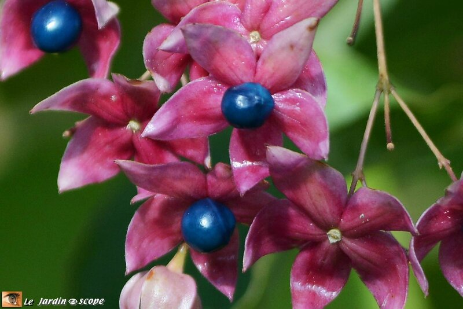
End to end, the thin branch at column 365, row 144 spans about 1.4 centimetres.
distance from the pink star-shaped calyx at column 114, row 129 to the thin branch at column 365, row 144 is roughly 3.4 centimetres
